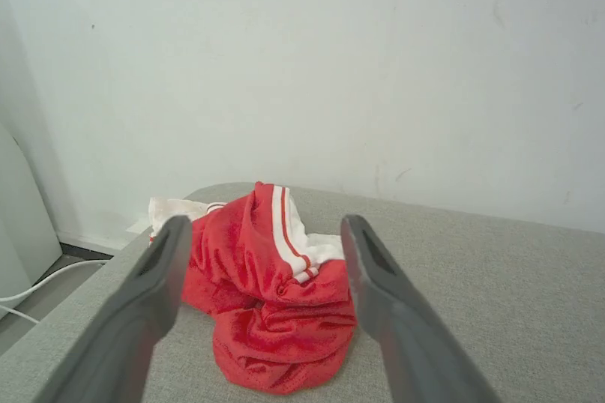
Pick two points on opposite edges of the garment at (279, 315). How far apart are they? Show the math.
True size ≈ 17.1 cm
Opposite edges: (233, 200), (308, 387)
Size in the image = √((308 - 233)² + (387 - 200)²) = 201 px
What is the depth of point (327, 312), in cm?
25.5
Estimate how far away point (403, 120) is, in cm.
54.1
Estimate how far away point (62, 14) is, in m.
0.649
